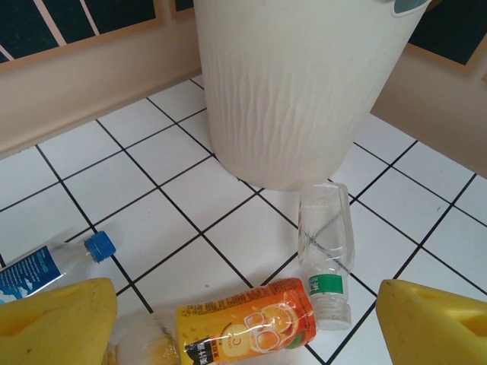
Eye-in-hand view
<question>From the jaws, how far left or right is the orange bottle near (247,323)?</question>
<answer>0.003 metres to the right, approximately.</answer>
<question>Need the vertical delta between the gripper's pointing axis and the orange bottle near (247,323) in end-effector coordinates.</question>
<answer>Target offset 0.154 metres down.</answer>
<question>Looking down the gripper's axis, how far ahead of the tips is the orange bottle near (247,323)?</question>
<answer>Still 0.113 metres.</answer>
